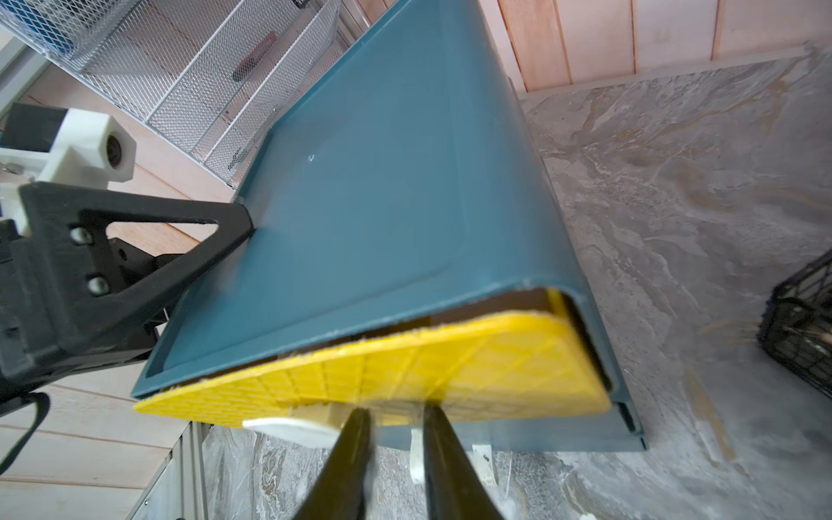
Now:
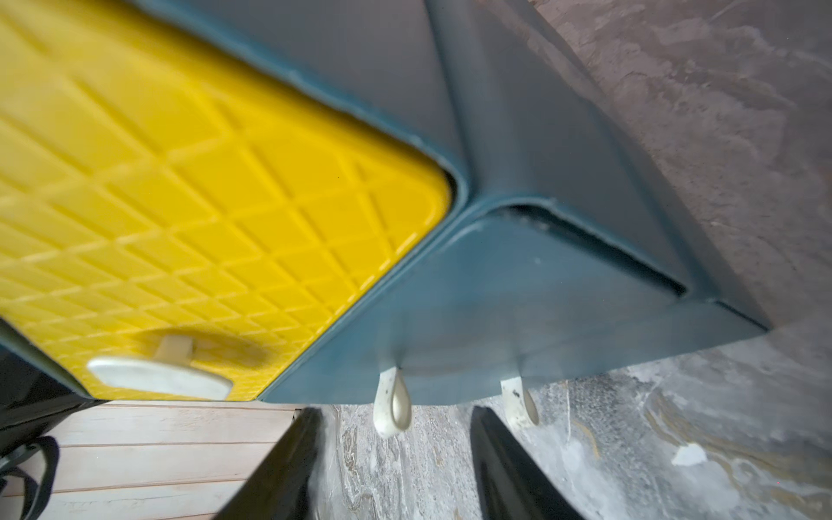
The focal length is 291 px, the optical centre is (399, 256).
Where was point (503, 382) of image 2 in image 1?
[475, 446]
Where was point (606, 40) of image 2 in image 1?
[582, 213]
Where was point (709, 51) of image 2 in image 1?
[640, 259]
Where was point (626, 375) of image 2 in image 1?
[556, 457]
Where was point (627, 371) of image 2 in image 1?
[556, 454]
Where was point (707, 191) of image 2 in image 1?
[625, 348]
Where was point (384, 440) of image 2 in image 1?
[318, 469]
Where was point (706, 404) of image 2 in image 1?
[603, 488]
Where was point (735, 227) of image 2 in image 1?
[636, 377]
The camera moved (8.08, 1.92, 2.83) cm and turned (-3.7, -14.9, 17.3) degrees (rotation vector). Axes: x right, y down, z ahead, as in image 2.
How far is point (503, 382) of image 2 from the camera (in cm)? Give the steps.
Match in image 1: (475, 446)
Lens distortion: small, but non-square pixels can throw off triangulation
Estimated depth: about 15.4 cm
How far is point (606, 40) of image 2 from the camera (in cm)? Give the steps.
Match in image 1: (582, 213)
Lens distortion: small, but non-square pixels can throw off triangulation
Estimated depth: about 19.7 cm
